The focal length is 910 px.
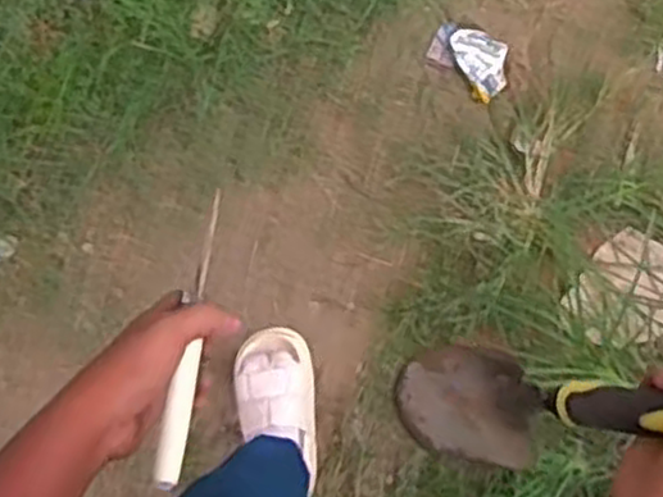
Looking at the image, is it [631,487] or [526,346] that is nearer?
[631,487]

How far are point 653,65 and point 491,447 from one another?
981mm

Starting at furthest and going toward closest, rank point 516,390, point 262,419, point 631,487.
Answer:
point 262,419 > point 516,390 > point 631,487

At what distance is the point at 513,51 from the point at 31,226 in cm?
79.9

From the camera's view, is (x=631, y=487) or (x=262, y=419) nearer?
(x=631, y=487)

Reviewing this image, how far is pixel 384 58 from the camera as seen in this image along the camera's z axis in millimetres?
1414

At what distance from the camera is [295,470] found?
3.426 ft

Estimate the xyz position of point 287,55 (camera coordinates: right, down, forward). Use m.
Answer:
(-0.069, -0.305, 1.424)

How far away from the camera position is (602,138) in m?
1.373

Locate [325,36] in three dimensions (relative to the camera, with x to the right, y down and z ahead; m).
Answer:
(-0.010, -0.336, 1.426)

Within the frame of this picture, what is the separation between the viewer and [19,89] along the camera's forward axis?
53.13 inches

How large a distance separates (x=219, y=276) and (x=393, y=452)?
35.5 centimetres

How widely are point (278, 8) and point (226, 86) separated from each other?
6.14 inches

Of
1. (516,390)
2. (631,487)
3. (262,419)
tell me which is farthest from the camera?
(262,419)

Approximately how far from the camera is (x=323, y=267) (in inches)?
53.51

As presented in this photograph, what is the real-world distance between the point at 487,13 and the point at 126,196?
0.653m

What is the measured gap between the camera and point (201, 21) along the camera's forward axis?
1.439m

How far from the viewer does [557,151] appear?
1.370 m

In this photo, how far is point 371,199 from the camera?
1.374 meters

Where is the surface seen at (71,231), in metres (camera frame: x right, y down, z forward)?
(-0.386, -0.026, 1.364)

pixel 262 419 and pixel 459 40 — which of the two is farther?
pixel 459 40

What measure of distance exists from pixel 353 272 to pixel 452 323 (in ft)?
0.572

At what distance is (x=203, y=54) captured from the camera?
1.419 metres
